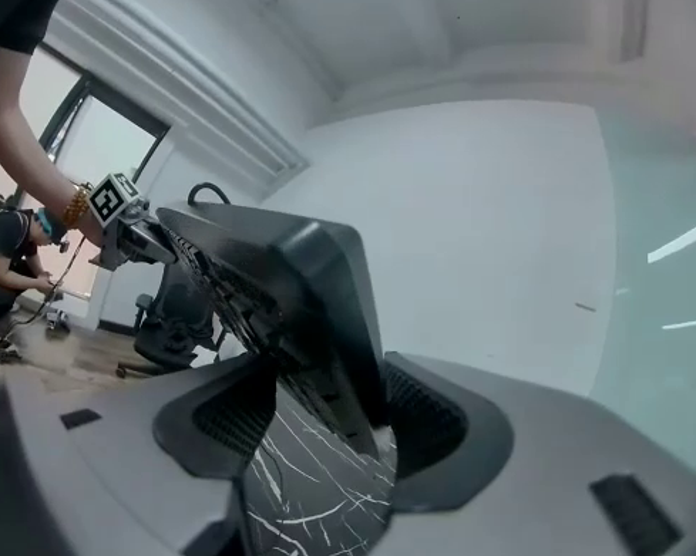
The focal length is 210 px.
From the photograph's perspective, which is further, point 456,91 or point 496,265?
point 456,91

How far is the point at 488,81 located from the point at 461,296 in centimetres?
175.6

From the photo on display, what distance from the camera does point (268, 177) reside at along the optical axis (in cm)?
195.9

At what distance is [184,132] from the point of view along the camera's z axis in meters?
1.20

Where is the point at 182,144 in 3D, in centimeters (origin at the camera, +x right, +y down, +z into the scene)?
(-131.8, -104.9, 123.2)

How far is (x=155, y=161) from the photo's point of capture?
3.662ft

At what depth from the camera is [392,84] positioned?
5.444 feet

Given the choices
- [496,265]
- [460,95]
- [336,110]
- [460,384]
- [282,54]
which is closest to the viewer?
[460,384]

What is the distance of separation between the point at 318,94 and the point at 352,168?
1484mm

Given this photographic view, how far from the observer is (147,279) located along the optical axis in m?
1.35

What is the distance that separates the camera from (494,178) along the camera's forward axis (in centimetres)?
86.4

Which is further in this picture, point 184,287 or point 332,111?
point 332,111

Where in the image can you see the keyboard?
(309,293)

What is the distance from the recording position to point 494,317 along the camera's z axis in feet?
2.45

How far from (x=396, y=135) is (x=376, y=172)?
1.098 feet

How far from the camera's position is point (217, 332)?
1.48 m

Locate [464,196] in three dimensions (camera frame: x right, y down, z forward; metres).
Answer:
(0.566, -0.374, 0.927)

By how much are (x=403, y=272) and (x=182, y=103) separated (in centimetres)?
200.6
